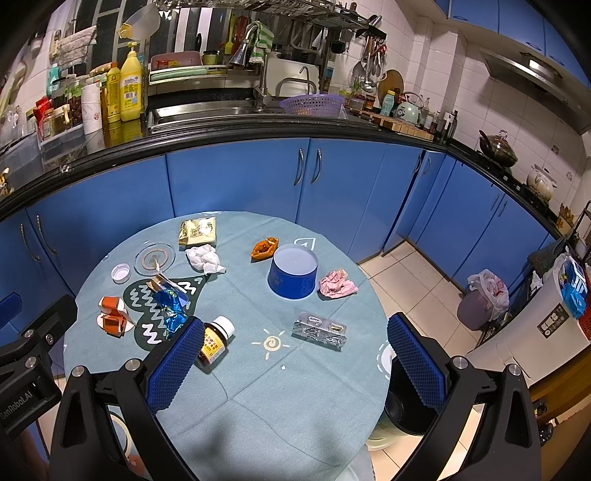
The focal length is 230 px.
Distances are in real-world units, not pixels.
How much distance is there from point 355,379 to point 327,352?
5.6cm

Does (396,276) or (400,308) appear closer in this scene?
(400,308)

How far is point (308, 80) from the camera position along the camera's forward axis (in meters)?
0.831

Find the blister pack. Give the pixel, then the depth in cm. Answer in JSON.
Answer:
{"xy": [320, 330], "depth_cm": 29.5}

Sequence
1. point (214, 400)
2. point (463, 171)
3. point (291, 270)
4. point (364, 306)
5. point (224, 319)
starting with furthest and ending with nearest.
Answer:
point (463, 171)
point (364, 306)
point (291, 270)
point (224, 319)
point (214, 400)

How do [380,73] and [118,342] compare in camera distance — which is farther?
[380,73]

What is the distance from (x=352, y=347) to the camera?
0.990ft

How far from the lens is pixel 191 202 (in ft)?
1.610

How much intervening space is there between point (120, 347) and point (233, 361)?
0.175 m

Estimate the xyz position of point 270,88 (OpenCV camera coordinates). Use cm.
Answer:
(-10.7, -69.9, 78.7)

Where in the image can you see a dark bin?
(406, 411)

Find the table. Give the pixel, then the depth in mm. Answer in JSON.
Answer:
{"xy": [280, 407], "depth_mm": 227}

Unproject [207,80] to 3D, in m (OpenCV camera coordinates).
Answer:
(-0.362, -0.707, 0.693)

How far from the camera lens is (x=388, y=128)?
756mm

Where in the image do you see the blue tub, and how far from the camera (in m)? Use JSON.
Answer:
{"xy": [293, 272], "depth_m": 0.330}

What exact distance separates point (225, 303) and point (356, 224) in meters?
0.784

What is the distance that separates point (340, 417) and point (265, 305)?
198mm

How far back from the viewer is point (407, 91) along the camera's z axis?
1231 millimetres

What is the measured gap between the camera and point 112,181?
1.093 ft

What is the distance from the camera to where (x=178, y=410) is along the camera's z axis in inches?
7.76

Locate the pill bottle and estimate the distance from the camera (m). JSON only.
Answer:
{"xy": [216, 342], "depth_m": 0.245}

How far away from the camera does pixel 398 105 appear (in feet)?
3.954
